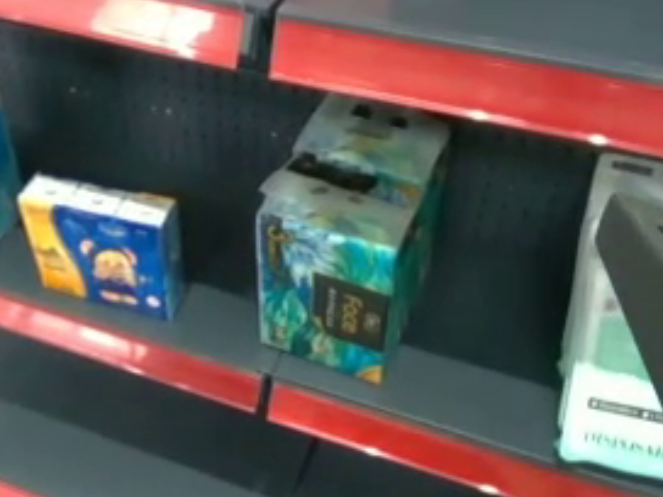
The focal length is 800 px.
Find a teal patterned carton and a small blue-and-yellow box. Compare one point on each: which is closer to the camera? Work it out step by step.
Teal patterned carton: pixel (349, 264), depth ≈ 69.9 cm
Small blue-and-yellow box: pixel (98, 244), depth ≈ 80.2 cm
Comparison: 69.9 < 80.2
Closer: teal patterned carton
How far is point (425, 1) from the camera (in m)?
0.545
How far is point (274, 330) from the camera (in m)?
0.802
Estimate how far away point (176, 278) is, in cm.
84.0
